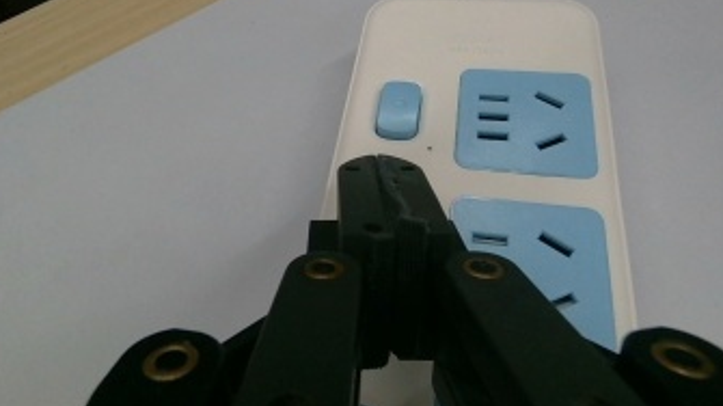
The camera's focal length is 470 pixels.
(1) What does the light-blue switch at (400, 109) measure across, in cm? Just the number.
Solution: 1.2
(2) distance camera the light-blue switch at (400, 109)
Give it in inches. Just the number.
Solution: 5.1
